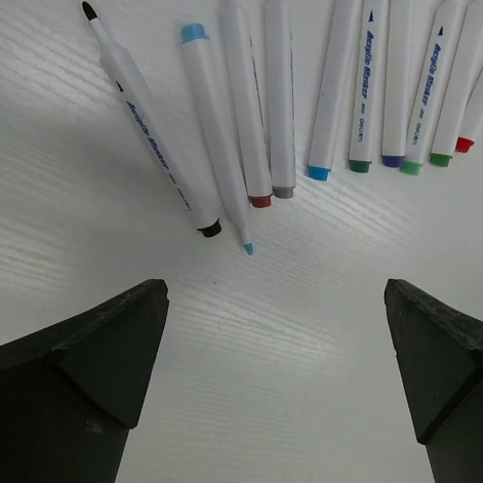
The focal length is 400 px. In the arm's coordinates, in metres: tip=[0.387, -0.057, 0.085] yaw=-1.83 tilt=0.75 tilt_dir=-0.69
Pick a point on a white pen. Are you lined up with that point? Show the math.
White pen: pixel (122, 72)
Where the gripper would land if lowered straight down: (230, 246)
Gap right in the picture ≈ -0.047 m
Gap up in the picture ≈ 0.084 m
Picture right, in the arm's axes = (cos(yaw), sin(yaw)) = (cos(-1.83), sin(-1.83)) = (-0.256, -0.967)
Picture up, in the arm's axes = (-sin(yaw), cos(yaw)) = (0.967, -0.256)
Move = gap right × picture right + gap up × picture up = -0.047 × (-0.256, -0.967) + 0.084 × (0.967, -0.256) = (0.093, 0.024) m
New position = tip + move = (0.387, -0.057) + (0.093, 0.024) = (0.480, -0.033) m
Length of the move = √(0.093² + 0.024²) = 0.096 m
Lined up (within 0.02 m)? 0.096 ≥ 0.02, so no
